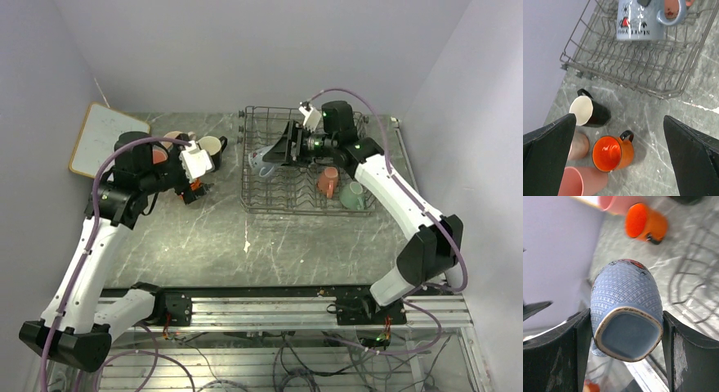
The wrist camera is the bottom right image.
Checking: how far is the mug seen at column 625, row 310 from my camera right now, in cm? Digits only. 10.7
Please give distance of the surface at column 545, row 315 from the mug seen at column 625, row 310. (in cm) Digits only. 84.1
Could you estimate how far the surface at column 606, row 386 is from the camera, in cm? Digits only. 70.3
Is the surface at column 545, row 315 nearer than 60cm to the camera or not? No.
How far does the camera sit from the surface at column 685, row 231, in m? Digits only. 0.383
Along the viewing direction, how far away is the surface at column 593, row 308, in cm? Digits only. 12.7
